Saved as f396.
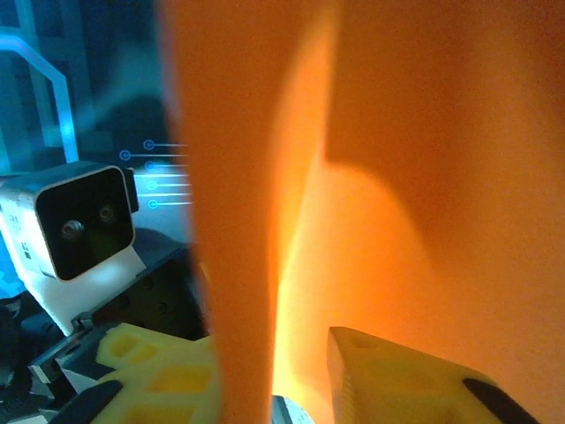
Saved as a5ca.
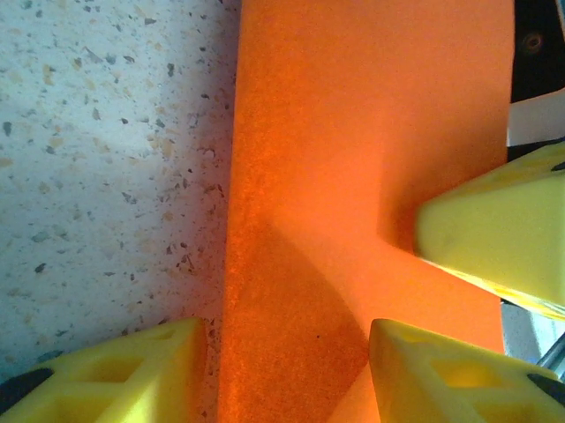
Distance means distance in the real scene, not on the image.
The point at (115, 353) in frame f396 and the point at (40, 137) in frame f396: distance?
54.6 centimetres
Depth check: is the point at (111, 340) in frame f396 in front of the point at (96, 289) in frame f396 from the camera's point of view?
yes
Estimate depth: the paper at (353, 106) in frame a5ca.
11.2 centimetres
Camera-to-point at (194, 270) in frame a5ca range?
10.3 centimetres
